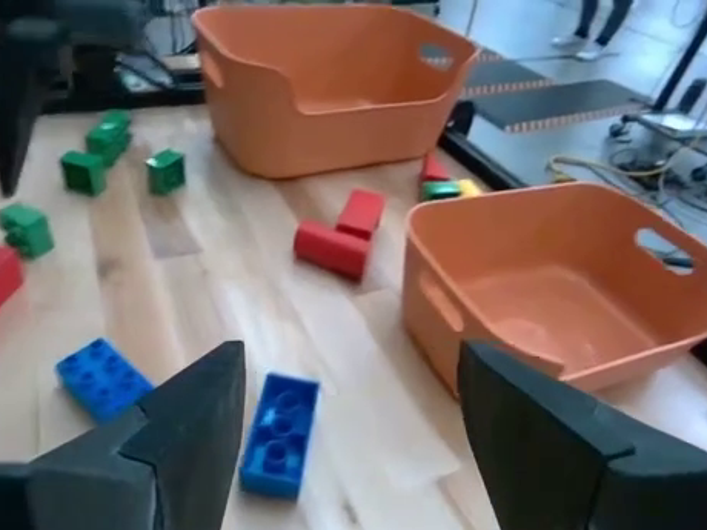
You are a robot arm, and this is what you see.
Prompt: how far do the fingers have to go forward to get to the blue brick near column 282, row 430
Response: 0.130 m

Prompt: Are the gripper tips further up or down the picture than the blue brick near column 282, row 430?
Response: up

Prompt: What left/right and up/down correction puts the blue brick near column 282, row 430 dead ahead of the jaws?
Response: left: 0.021 m and down: 0.117 m

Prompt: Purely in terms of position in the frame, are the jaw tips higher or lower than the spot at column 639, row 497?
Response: higher

